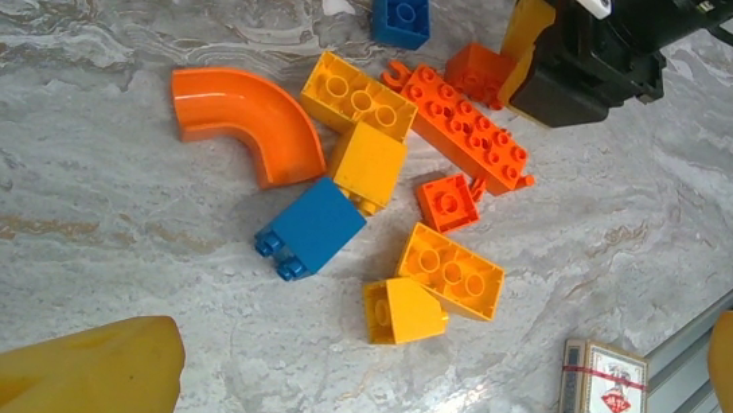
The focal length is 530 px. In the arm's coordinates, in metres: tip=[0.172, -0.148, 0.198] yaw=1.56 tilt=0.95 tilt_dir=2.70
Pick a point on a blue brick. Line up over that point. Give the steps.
Blue brick: at (311, 228)
Where the gripper would land: (236, 351)
Error right in the picture ≈ 0.021 m
Error up in the picture ≈ 0.055 m
Picture right, in the arm's axes = (cos(yaw), sin(yaw)) = (cos(1.56), sin(1.56)) = (0.011, 1.000)
Picture up, in the arm's axes = (-sin(yaw), cos(yaw)) = (-1.000, 0.011)
Move = error right × picture right + error up × picture up = 0.021 × (0.011, 1.000) + 0.055 × (-1.000, 0.011) = (-0.055, 0.022) m
Target = tip + move = (0.172, -0.148) + (-0.055, 0.022) = (0.117, -0.126) m
Length of the move = √((-0.055)² + 0.022²) = 0.059 m
Already lined up (within 0.02 m)? 0.059 ≥ 0.02, so no
